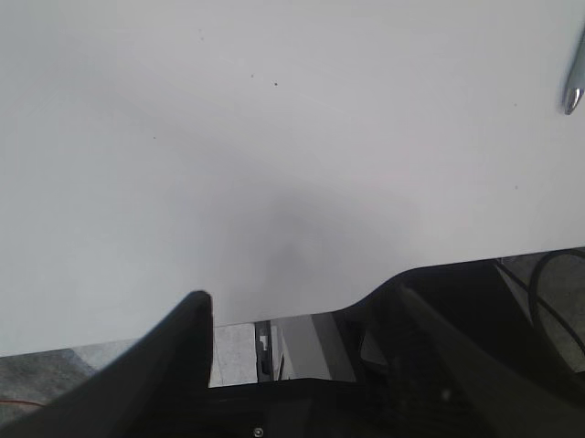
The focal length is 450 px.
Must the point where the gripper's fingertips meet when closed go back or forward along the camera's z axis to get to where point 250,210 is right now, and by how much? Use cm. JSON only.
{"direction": "forward", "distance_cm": 17.2}

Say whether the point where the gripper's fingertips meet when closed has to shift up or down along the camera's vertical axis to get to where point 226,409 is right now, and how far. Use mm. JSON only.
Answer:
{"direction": "down", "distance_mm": 106}

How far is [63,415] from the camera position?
6.6 centimetres

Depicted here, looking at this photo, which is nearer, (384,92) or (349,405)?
(384,92)

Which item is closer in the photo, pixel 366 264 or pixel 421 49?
pixel 421 49

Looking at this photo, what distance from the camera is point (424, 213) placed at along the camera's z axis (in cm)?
30.6

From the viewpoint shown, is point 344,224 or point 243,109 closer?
point 243,109

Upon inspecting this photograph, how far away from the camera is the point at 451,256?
316 mm

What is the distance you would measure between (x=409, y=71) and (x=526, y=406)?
24.6 cm

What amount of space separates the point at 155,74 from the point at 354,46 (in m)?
0.121

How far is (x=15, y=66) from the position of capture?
260 millimetres

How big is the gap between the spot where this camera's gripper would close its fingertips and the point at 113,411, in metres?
0.061

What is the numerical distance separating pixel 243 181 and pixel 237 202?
0.014m

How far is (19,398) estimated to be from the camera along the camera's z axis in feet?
3.306

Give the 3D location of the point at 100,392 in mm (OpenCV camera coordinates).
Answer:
(-31, 30, 73)

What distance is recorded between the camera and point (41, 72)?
0.860 ft

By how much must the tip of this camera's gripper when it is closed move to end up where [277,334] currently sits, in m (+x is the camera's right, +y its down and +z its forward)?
(-0.031, 0.214, 0.728)

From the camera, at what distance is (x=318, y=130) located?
28.6 cm

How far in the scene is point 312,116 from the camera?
283 mm

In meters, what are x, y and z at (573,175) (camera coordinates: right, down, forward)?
(0.193, -0.020, 0.312)

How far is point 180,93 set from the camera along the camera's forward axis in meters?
0.272

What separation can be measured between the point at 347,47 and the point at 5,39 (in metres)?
0.198

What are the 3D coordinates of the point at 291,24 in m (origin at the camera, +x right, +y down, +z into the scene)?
(-0.001, -0.108, 0.270)

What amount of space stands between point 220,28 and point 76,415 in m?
0.241

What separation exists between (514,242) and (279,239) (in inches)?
6.54
